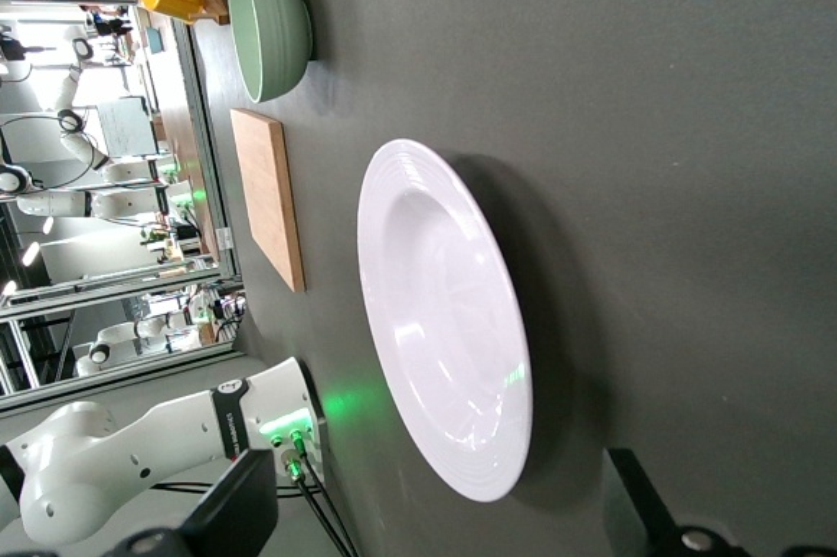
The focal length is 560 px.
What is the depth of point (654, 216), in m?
0.210
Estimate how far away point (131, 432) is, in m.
0.799
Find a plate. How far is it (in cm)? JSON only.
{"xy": [437, 287], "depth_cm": 37.5}
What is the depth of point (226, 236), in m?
2.027
